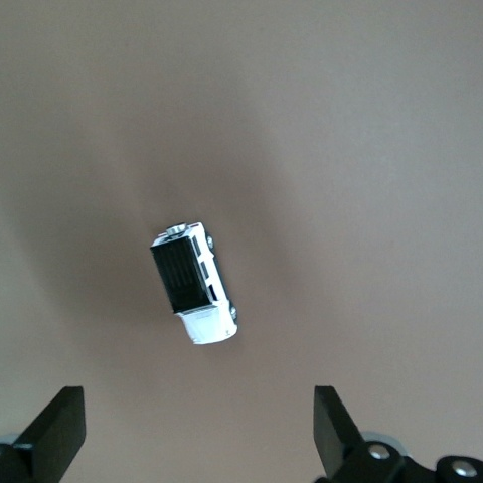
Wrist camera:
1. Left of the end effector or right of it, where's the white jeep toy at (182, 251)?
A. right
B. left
B
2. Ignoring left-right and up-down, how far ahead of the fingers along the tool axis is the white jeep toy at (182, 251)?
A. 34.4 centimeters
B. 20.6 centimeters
B
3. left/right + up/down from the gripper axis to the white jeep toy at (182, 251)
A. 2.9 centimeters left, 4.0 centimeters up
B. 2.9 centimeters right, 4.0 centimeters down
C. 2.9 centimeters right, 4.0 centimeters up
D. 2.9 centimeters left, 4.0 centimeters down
A
